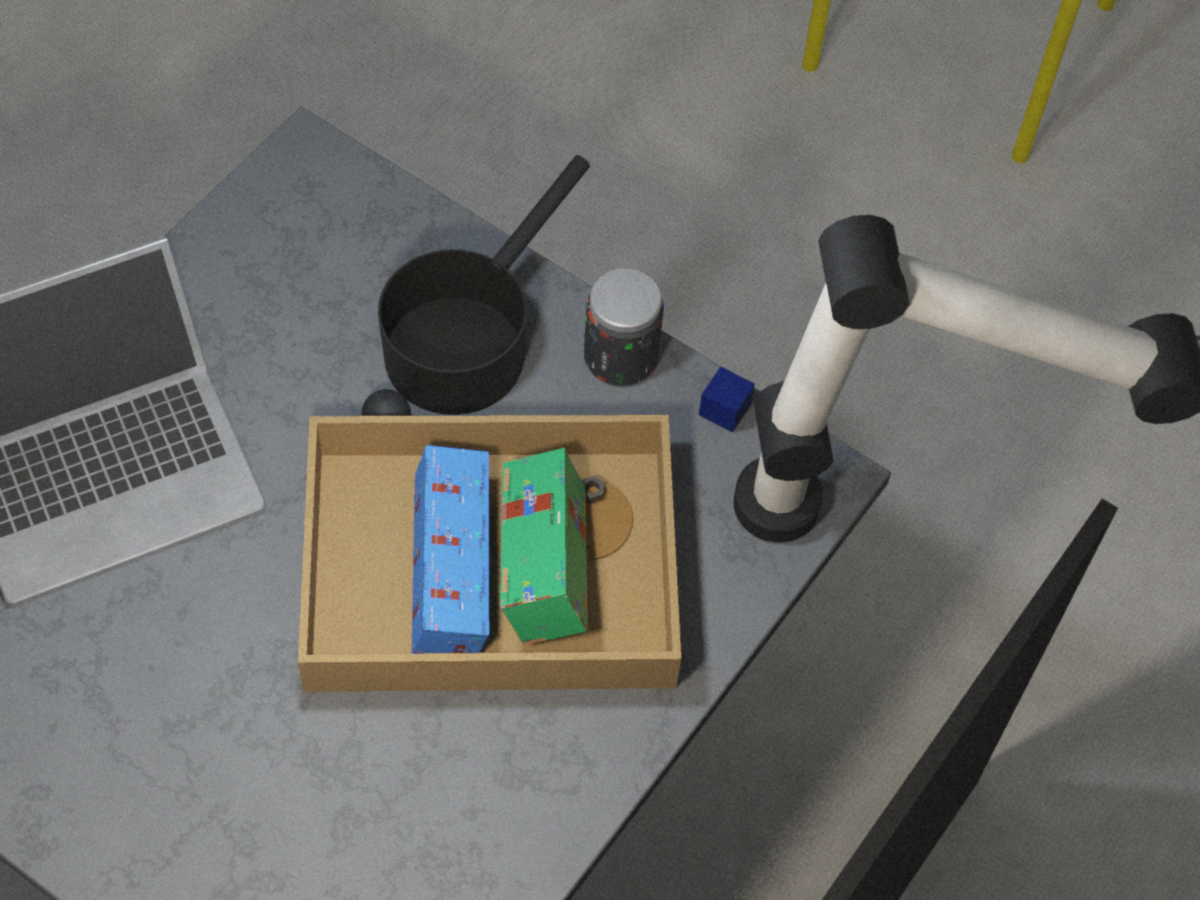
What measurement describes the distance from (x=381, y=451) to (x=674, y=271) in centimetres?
101.4

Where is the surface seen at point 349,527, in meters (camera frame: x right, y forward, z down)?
(-0.280, 2.384, 0.087)

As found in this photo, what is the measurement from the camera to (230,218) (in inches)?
102.25

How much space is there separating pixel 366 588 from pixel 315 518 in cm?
9.5

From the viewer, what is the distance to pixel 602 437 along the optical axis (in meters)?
2.41

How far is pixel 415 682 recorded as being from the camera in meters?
2.27

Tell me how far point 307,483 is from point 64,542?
0.28m

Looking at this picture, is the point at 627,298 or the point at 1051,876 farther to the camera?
the point at 1051,876

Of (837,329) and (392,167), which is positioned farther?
(392,167)

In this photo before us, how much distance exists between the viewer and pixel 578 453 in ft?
8.01

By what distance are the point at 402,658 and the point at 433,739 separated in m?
0.10

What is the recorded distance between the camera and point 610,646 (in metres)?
2.32

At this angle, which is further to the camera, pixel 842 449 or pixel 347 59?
pixel 347 59

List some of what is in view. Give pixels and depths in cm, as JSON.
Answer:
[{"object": "block", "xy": [726, 399], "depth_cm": 243.9}, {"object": "pot", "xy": [463, 318], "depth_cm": 253.1}]

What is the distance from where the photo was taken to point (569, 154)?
3.44m

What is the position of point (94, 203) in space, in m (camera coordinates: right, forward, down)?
(-0.795, 3.352, -0.388)

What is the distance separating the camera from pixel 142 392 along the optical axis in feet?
8.04

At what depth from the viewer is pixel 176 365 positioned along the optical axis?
2451 mm
